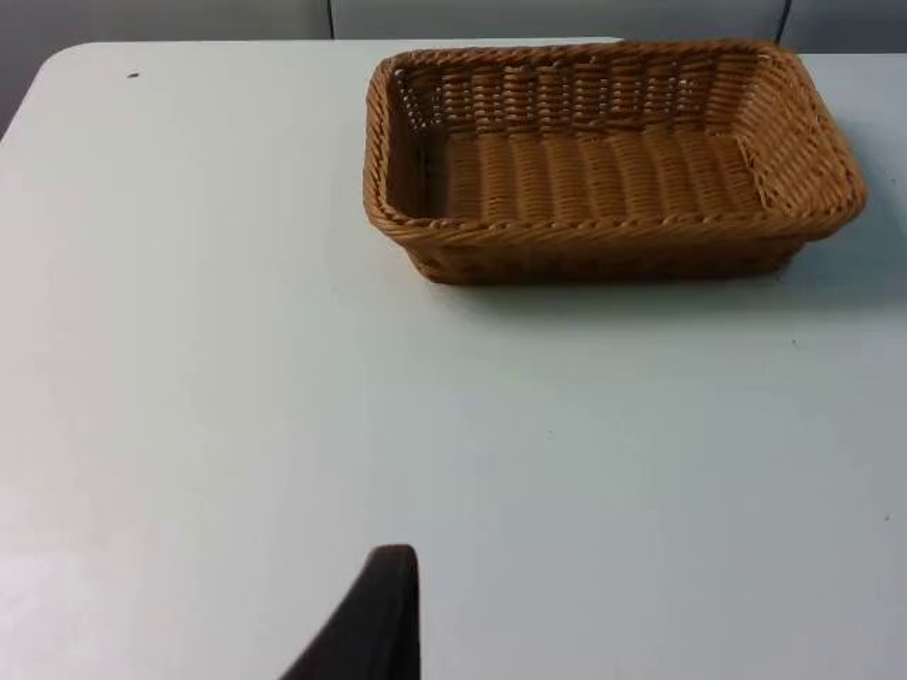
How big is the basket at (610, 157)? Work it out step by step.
Actual size ≈ 29.8 cm
Edge pixels: (365, 169), (851, 153)
Apparent size = sqrt((851 - 365)^2 + (169 - 153)^2) = 486 px
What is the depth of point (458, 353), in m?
0.523
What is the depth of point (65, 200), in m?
0.619
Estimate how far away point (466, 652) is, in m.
0.403
